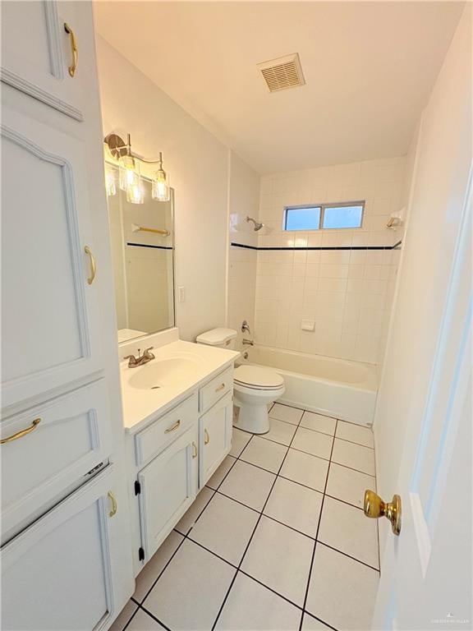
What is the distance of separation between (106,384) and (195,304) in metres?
1.36

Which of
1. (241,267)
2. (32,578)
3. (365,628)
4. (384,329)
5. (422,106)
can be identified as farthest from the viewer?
(241,267)

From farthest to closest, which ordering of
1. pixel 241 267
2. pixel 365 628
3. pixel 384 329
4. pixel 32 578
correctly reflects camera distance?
pixel 241 267, pixel 384 329, pixel 365 628, pixel 32 578

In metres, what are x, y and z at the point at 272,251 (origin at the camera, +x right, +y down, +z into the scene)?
(0.43, -0.77, 3.07)

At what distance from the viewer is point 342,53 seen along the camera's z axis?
50.3 inches

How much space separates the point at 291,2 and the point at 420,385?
60.1 inches

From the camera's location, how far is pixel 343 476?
1.75 meters

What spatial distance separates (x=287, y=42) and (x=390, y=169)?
1730 millimetres

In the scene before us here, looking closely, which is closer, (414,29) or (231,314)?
(414,29)

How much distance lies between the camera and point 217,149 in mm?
2135

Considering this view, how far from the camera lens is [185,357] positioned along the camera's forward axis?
1.61 m

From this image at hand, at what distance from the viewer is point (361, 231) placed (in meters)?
2.63

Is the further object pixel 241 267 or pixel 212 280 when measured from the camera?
pixel 241 267

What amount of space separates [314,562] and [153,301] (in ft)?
5.50

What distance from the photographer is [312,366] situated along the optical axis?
2.97 m

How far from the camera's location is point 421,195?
148 centimetres

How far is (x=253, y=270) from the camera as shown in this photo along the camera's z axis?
3.08 metres

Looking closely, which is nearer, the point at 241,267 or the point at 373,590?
the point at 373,590

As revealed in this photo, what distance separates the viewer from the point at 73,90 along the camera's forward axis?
62 cm

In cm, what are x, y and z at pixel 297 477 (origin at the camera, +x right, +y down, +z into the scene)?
(42, 111, 173)

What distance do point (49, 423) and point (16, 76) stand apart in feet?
2.47

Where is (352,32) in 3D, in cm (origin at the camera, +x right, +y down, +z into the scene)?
(53, -130, 116)

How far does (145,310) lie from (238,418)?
127 cm
